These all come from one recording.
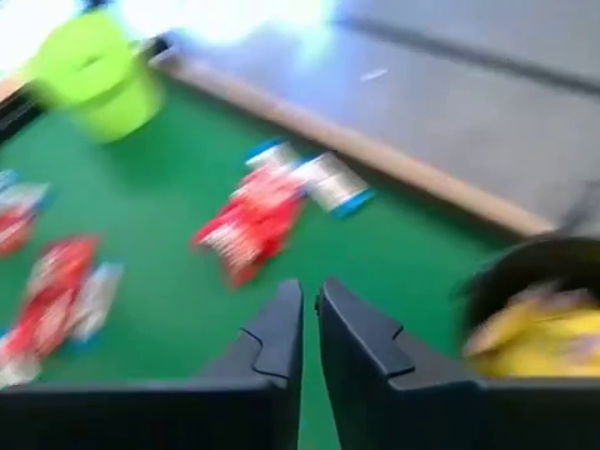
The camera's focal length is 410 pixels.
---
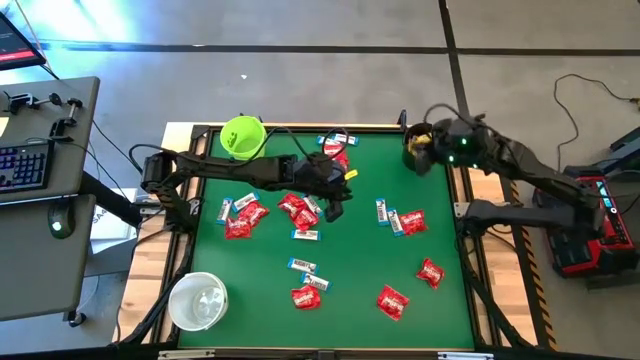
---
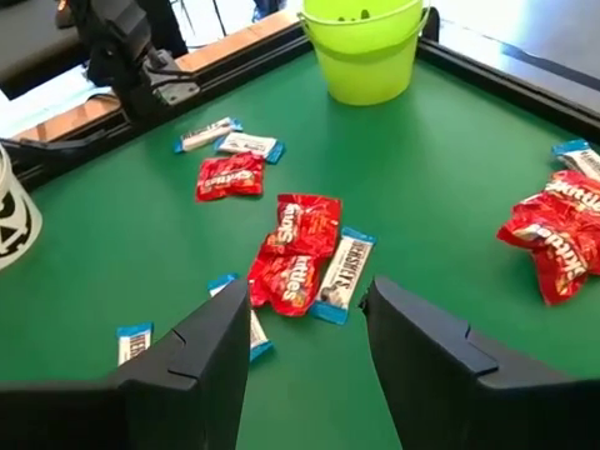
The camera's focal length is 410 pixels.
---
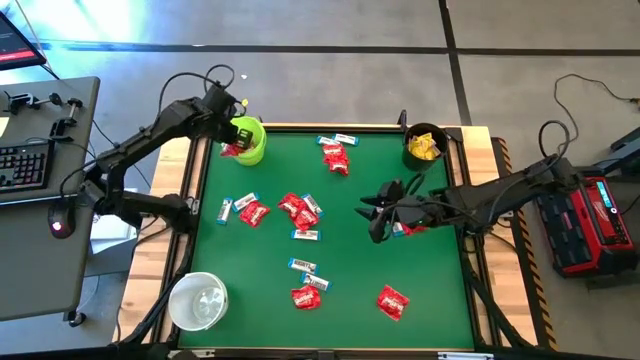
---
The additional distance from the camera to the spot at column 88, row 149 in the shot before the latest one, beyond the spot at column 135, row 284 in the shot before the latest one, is 15.0 centimetres.
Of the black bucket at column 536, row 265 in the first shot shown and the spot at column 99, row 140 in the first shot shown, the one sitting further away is the spot at column 99, row 140 in the first shot shown.
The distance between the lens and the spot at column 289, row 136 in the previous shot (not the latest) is 51.5 centimetres.
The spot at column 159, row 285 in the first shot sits 41.9 centimetres from the camera.
